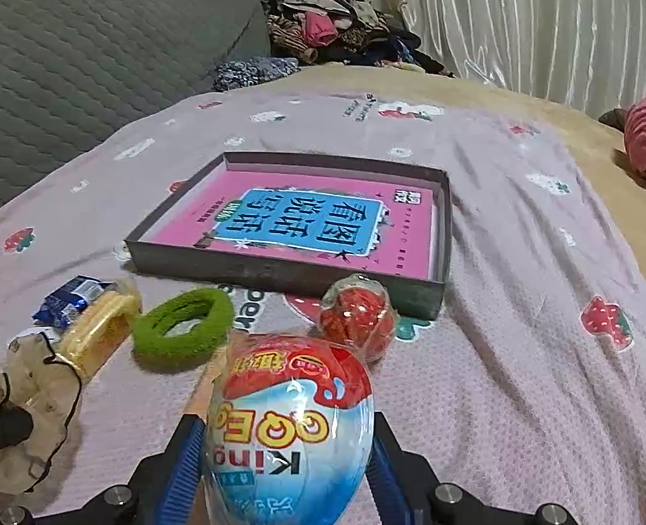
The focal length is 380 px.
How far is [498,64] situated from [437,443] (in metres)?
2.589

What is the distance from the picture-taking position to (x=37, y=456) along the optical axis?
12.8 cm

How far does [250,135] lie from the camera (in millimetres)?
631

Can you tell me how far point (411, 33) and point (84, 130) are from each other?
195.4 cm

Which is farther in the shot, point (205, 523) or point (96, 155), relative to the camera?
point (96, 155)

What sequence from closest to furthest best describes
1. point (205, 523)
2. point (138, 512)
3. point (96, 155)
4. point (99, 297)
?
point (138, 512) → point (205, 523) → point (99, 297) → point (96, 155)

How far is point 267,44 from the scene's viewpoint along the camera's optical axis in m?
1.605

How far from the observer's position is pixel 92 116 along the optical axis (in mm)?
775

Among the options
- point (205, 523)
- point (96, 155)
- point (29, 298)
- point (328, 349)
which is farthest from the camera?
point (96, 155)

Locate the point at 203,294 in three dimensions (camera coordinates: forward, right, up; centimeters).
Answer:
(28.2, -9.4, -2.4)

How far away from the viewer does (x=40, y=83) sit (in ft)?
1.992

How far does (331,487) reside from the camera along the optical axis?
81 millimetres

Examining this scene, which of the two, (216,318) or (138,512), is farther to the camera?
(216,318)

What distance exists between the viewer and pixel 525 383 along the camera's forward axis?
0.723 feet

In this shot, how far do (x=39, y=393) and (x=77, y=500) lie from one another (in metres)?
0.068

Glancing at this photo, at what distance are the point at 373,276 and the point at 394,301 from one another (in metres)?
0.026

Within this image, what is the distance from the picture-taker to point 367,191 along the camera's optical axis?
1.506 ft

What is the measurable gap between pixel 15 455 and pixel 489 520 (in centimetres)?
20.2

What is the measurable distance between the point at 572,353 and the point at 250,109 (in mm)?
767

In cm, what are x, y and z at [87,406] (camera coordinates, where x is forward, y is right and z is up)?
(20.8, -16.4, -9.5)

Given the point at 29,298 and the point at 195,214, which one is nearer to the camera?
the point at 29,298

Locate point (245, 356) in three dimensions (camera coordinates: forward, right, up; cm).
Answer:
(10.5, -2.2, -2.7)

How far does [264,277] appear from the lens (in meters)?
0.316
